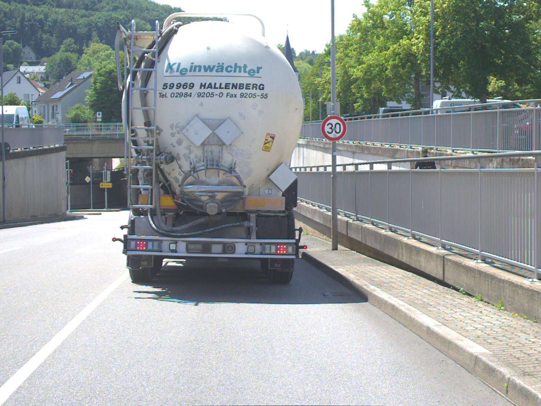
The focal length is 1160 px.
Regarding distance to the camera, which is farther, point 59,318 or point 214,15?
point 214,15

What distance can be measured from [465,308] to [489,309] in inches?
11.1

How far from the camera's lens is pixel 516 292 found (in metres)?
11.9

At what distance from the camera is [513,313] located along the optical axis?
12023mm

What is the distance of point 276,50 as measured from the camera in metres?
15.6

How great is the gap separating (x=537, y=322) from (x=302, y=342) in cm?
228

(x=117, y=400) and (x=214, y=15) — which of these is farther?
(x=214, y=15)

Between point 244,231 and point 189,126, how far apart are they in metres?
1.72

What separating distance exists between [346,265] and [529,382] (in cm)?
1354

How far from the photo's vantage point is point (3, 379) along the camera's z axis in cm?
889

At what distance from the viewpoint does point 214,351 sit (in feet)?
34.2

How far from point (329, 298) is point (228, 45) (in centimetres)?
365

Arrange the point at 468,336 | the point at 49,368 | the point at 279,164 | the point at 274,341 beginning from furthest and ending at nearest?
the point at 279,164 > the point at 274,341 > the point at 468,336 > the point at 49,368

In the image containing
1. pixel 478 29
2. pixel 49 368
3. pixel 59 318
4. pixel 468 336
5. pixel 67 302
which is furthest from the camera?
pixel 478 29

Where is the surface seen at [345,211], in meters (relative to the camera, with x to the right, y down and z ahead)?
(1.99, 0.23, 30.67)

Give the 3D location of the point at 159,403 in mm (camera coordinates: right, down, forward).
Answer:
(-752, 1354, 7884)

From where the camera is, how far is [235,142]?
15199 mm

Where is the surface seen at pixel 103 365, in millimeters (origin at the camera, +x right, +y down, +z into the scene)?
(-1382, 1340, 9639)

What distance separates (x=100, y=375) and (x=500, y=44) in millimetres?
31940

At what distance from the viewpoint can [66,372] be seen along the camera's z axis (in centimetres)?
922

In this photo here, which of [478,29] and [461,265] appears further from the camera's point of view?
[478,29]

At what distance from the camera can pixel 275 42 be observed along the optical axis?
51.6ft

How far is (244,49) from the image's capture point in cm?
1545
